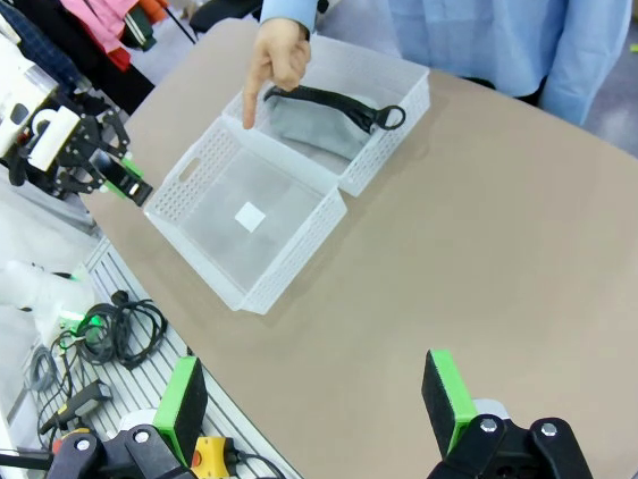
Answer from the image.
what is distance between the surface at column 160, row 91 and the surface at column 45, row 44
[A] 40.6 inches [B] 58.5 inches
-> [A] 40.6 inches
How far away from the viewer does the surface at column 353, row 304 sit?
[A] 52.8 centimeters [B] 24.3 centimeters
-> [A] 52.8 centimeters
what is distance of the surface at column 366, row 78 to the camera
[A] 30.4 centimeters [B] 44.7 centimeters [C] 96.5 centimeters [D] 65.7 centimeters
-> [D] 65.7 centimeters
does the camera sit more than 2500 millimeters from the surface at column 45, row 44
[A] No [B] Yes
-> [A] No
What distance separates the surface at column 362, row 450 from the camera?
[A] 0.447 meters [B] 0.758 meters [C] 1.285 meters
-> [A] 0.447 meters
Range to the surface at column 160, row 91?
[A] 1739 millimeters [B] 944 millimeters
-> [B] 944 millimeters
